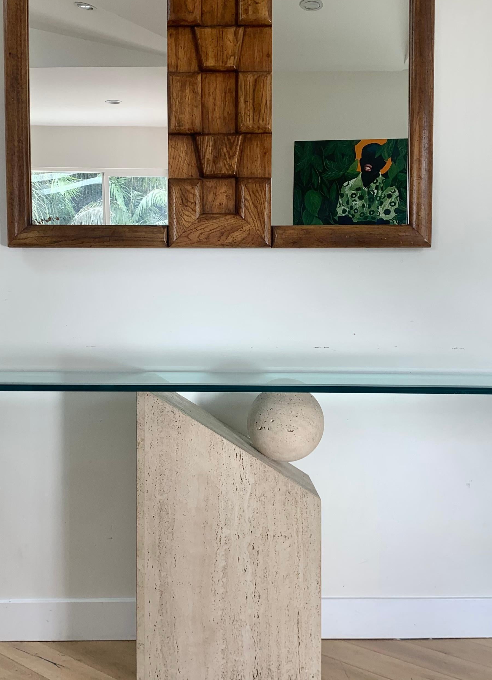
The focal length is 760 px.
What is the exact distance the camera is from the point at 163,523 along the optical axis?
65.7 inches

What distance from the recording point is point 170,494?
65.5 inches

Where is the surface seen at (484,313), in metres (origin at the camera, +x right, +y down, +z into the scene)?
(0.62, -0.07, 1.98)

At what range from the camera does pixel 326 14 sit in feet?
6.26

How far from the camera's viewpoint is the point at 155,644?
1.68m

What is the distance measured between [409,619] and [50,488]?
1004mm

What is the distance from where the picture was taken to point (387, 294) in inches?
77.6

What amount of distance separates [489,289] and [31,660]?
1483mm

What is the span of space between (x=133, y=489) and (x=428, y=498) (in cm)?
78

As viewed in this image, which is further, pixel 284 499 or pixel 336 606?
pixel 336 606

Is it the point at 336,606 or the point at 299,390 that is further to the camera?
the point at 336,606

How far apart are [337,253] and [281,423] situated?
52 centimetres

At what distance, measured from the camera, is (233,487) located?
1663mm

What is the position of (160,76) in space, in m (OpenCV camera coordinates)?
(-0.21, -0.66, 1.91)

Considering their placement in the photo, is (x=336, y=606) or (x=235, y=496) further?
(x=336, y=606)

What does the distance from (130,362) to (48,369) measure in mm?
213

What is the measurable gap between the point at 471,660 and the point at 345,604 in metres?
0.33

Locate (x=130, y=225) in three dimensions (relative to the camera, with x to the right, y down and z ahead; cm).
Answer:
(-29, -29, 192)

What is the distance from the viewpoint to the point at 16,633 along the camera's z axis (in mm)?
1957

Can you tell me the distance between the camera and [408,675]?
70.0 inches

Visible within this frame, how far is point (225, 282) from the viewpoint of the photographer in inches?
77.1
